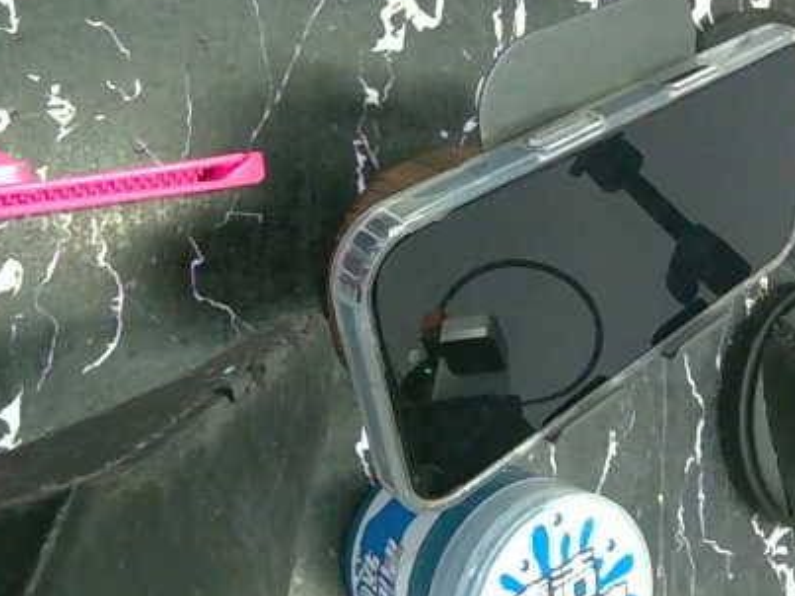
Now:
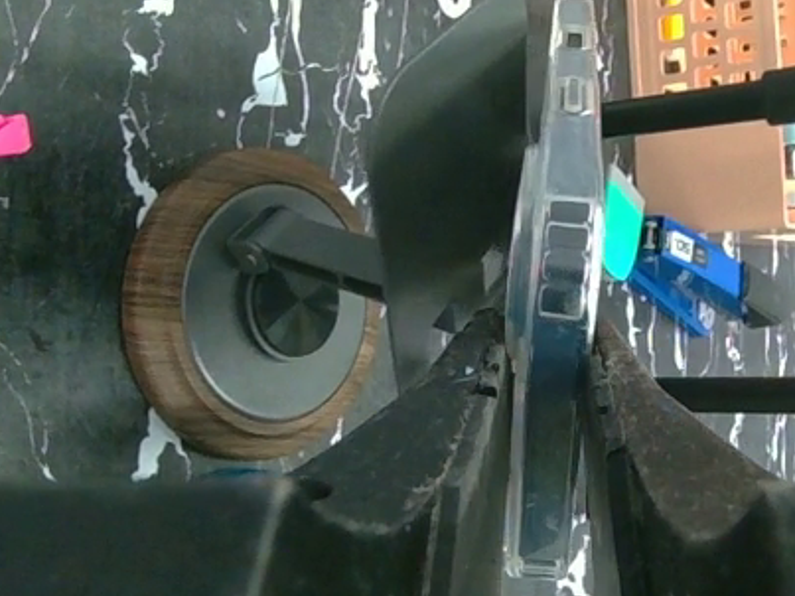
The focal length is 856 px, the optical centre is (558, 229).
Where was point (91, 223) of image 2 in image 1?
[328, 233]
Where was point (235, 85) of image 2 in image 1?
[458, 108]
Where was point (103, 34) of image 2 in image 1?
[342, 73]
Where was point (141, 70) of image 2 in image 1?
[373, 101]
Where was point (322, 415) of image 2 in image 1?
hidden
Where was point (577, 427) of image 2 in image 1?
moved
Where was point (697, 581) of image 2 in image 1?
on the gripper
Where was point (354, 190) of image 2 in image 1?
hidden
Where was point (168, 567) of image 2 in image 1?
on the gripper
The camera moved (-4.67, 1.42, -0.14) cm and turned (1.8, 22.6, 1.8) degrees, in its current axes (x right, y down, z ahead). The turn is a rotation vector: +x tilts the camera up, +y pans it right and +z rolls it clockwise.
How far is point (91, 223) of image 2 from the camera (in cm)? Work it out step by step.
In image 1: (328, 233)
Lens distortion: small
Without the rotation = (328, 233) rotated by (-1.8, -22.6, -1.8) degrees = (-102, 279)
Shift in x = -102 - 91 = -193 px
Pixels from centre = -102 - 558 = -660 px
Depth = (focal length * move right - pixels from centre * move ahead) / shift = (856 * (-4.67) - (-660) * (-0.14)) / (-193) = (-3997.52 - 92.4) / (-193) = -4089.92 / (-193) = 21.2 cm
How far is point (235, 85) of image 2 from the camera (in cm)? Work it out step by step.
In image 1: (458, 108)
Lens distortion: small
Without the rotation = (458, 108) rotated by (-1.8, -22.6, -1.8) degrees = (76, 130)
Shift in x = 76 - 235 = -159 px
Pixels from centre = 76 - 558 = -482 px
Depth = (focal length * move right - pixels from centre * move ahead) / shift = (856 * (-4.67) - (-482) * (-0.14)) / (-159) = (-3997.52 - 67.48) / (-159) = -4065 / (-159) = 25.6 cm
